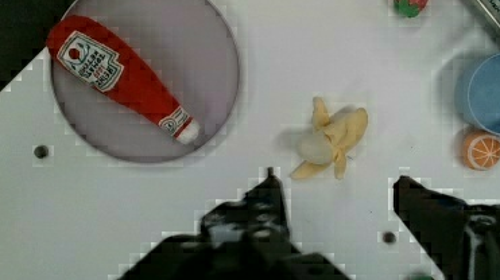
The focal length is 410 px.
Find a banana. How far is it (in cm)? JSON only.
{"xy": [330, 143], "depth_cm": 55.1}
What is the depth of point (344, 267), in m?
0.565
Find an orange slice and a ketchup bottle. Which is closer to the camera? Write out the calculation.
Orange slice: pixel (483, 148), depth ≈ 55.6 cm
Ketchup bottle: pixel (123, 77), depth ≈ 50.2 cm
Compare the depths: 50.2 < 55.6
Closer to the camera: ketchup bottle
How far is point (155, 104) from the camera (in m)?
0.509
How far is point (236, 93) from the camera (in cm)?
56.3
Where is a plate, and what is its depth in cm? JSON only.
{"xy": [217, 63], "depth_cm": 56.1}
